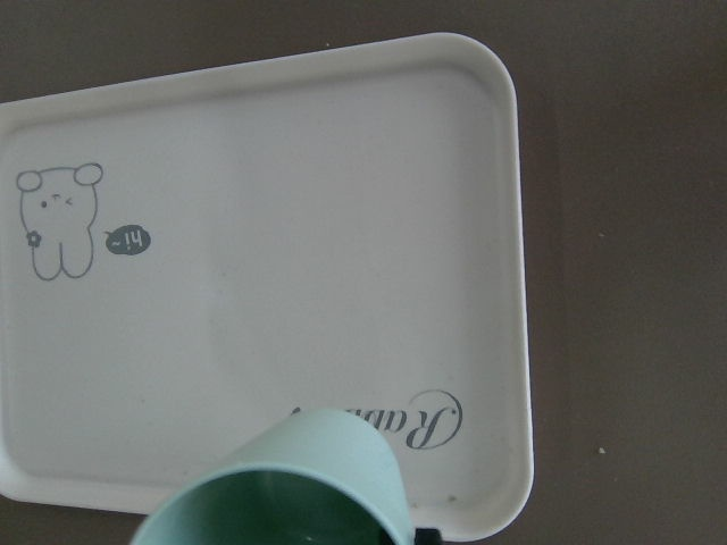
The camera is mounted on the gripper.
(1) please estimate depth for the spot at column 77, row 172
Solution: I'd say 29.1 cm.
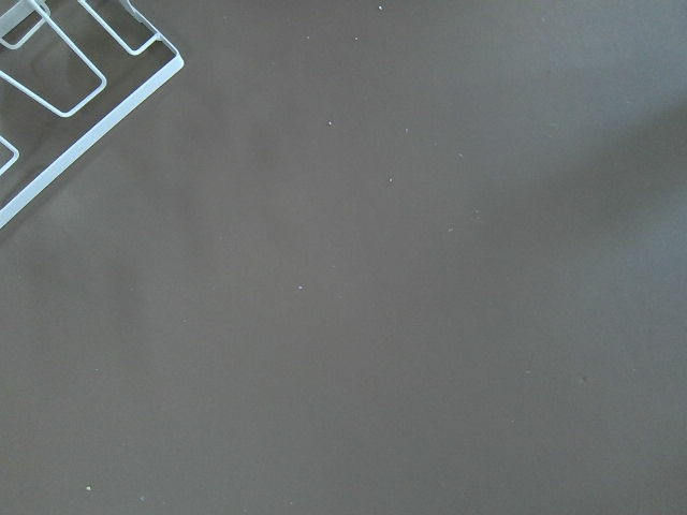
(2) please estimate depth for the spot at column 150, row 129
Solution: I'd say 39.1 cm.
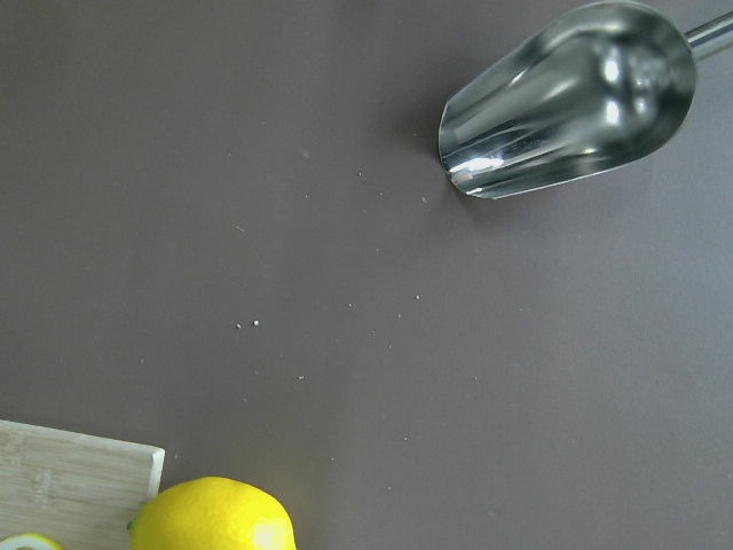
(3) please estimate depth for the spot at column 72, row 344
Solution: I'd say 33.4 cm.
